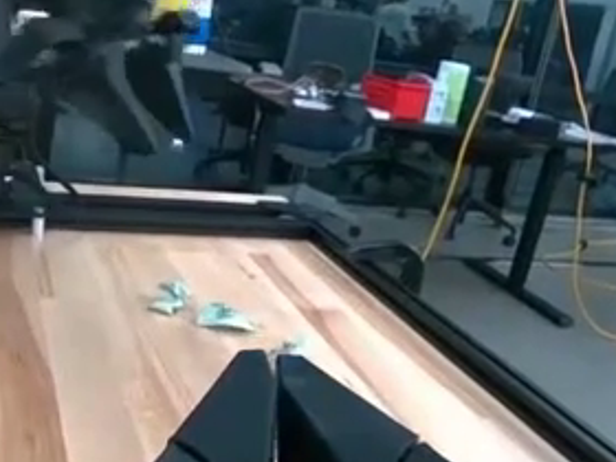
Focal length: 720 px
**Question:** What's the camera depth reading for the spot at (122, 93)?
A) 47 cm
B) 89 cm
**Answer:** A

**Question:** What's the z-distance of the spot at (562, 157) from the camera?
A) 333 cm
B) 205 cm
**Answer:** A

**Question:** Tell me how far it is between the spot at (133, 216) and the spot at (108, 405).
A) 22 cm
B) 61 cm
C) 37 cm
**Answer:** C

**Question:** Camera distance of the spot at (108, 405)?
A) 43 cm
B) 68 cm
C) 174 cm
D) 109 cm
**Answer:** A

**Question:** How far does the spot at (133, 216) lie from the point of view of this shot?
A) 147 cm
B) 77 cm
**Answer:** B

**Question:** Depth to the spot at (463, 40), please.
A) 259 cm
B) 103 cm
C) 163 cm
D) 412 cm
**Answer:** D

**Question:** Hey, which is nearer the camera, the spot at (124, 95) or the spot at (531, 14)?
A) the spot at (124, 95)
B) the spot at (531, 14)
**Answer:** A

